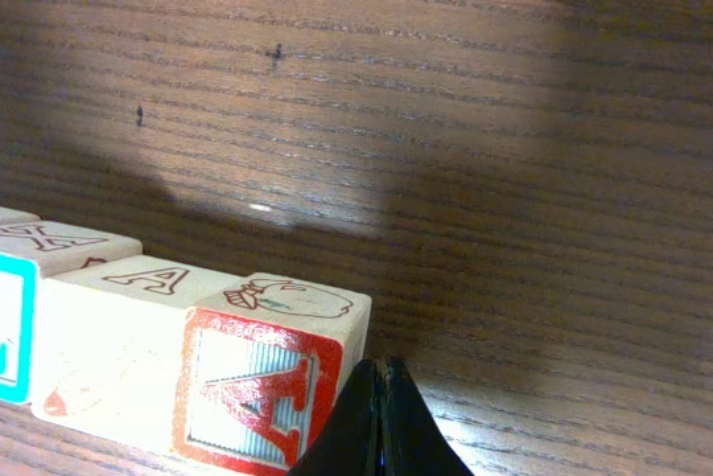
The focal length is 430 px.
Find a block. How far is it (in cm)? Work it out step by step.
Position in the image: (276, 329)
Opposite edges: (183, 356), (339, 391)
Apparent span = √((339 - 183)² + (391 - 356)²) = 160 px
True span ≈ 2.9 cm
Depth = focal length · true span / apparent span = 430 · 2.9 / 160 = 7.8 cm
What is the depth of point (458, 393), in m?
0.100
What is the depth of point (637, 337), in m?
0.093
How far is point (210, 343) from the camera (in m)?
0.076
